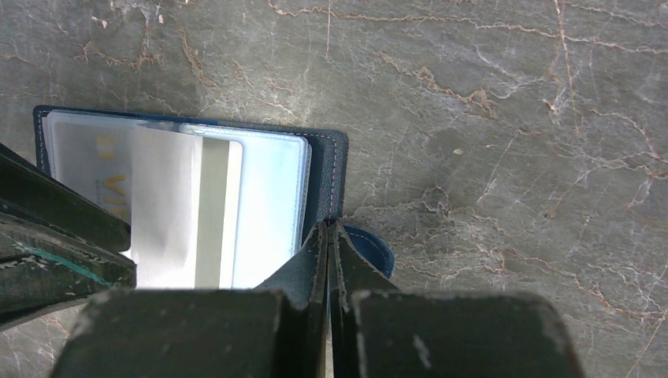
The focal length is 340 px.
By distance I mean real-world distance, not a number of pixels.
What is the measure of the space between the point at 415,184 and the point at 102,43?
0.541ft

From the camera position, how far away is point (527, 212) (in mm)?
138

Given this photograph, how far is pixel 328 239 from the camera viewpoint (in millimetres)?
121

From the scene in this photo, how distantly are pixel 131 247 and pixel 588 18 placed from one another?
22.0 cm

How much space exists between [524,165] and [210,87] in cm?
14.0

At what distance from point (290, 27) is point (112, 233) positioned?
0.420 feet

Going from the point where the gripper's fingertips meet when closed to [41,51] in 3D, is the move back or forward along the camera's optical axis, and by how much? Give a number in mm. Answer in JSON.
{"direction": "forward", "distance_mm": 24}

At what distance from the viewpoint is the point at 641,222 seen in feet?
0.427

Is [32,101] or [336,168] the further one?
[32,101]

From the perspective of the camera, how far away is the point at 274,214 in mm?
156

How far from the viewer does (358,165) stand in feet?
0.490

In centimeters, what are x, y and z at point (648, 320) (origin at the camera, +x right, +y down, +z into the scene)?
(12.7, 5.2, 13.5)

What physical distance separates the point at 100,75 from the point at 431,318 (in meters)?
0.198

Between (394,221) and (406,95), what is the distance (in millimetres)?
54

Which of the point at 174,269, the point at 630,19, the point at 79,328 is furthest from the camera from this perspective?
the point at 174,269

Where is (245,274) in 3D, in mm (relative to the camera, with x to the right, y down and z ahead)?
(-42, 40, 163)

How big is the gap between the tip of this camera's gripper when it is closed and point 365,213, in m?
0.018

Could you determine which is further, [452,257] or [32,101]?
[32,101]

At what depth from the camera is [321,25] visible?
0.468 ft

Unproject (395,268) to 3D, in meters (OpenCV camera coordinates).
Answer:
(0.029, 0.035, 0.153)

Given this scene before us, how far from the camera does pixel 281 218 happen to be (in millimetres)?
156

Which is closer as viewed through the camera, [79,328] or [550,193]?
[79,328]

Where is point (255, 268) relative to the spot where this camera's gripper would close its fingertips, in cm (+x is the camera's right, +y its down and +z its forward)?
(-3.5, 2.1, 1.2)

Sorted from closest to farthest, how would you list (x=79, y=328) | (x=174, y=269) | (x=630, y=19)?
1. (x=79, y=328)
2. (x=630, y=19)
3. (x=174, y=269)

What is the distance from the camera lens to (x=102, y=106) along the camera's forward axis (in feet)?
0.562

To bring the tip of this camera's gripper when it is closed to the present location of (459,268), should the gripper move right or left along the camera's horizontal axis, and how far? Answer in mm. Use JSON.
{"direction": "right", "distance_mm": 57}

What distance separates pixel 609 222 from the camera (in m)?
0.133
